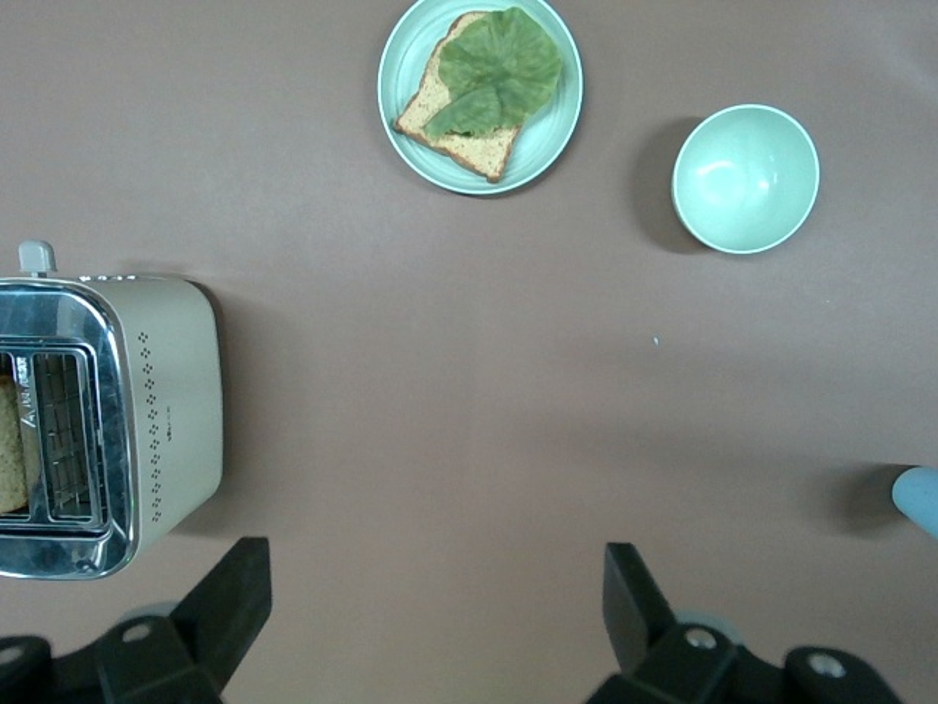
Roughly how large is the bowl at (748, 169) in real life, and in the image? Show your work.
Real span ≈ 13.6 cm
Edges: (746, 104), (746, 253)
Span in the image = 253 - 104 = 149 px
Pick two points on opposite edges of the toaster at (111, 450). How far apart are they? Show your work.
Real span ≈ 25.6 cm
Edges: (111, 276), (111, 574)
Span in the image = 574 - 276 = 298 px
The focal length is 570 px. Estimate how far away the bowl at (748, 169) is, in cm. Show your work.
Depth = focal length × real span / span in the image = 570 × 13.6 / 149 = 52.0 cm
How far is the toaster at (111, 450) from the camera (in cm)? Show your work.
Depth = focal length × real span / span in the image = 570 × 25.6 / 298 = 49.0 cm
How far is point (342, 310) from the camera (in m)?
0.61
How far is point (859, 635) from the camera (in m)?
0.65
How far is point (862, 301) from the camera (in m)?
0.59
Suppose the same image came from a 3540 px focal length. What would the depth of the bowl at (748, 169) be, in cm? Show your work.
Depth = focal length × real span / span in the image = 3540 × 13.6 / 149 = 323.1 cm
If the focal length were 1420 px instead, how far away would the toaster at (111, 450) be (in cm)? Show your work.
Depth = focal length × real span / span in the image = 1420 × 25.6 / 298 = 122.0 cm
